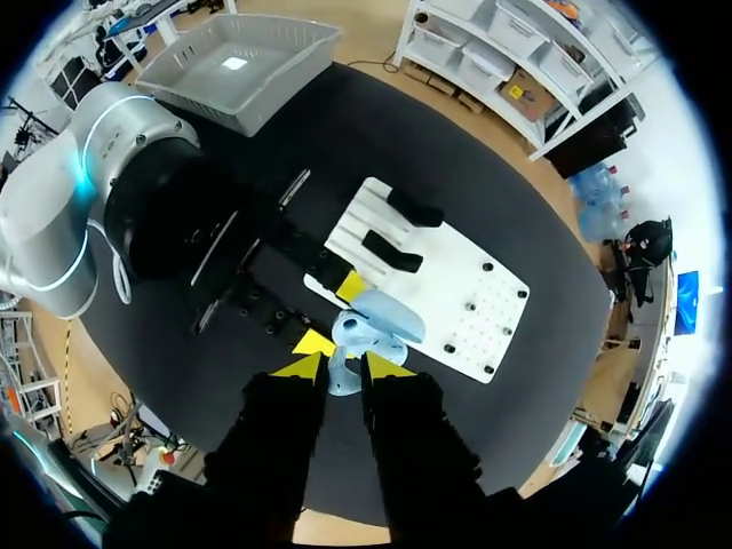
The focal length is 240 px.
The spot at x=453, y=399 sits 281mm from the camera.
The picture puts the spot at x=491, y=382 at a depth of 287mm.
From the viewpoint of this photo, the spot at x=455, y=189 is 311mm away.
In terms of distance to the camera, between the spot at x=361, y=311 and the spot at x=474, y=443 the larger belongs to the spot at x=474, y=443.
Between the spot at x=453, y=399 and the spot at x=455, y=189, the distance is 299mm.
